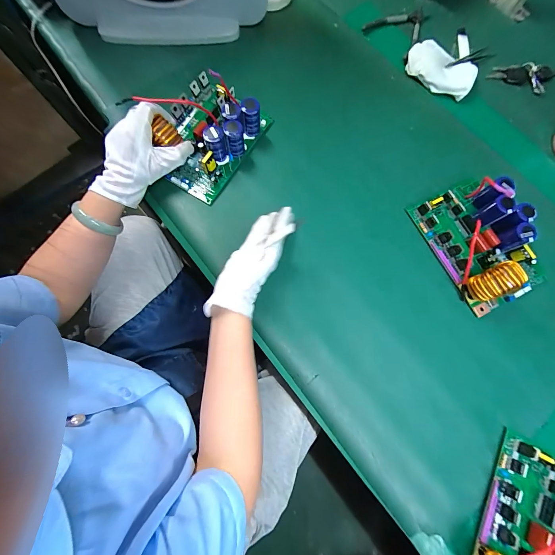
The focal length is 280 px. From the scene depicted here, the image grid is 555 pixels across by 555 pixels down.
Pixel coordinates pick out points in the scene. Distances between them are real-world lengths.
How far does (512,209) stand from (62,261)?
25.95 inches

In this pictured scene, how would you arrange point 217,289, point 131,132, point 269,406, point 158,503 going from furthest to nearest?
point 269,406 → point 131,132 → point 217,289 → point 158,503

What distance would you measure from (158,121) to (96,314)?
33.6cm

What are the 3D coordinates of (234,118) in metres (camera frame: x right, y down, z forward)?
(-0.065, -0.239, 0.415)

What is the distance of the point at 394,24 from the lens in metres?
0.547

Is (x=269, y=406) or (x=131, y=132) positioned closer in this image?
(x=131, y=132)

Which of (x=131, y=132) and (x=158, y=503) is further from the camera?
(x=131, y=132)

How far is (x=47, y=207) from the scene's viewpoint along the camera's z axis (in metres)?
0.983

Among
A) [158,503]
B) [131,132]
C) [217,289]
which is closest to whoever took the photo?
[158,503]

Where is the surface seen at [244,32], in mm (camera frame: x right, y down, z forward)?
(-62, -467, 528)

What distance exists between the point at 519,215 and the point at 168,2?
65.9 centimetres

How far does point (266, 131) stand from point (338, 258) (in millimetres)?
252

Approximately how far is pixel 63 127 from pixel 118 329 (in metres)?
0.602

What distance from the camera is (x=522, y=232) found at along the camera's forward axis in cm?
39.2

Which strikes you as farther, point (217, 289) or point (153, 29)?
point (153, 29)

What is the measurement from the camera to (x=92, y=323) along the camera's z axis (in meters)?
0.487

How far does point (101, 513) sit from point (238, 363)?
190 millimetres

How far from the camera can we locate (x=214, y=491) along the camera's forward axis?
0.263m

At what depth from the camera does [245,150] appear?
45.7cm

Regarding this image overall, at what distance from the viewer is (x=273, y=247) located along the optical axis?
14.49 inches

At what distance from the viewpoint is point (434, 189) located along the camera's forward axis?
46.4 cm

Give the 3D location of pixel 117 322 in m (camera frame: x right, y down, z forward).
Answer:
(-0.274, 0.077, 0.475)

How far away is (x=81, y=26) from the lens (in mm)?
496
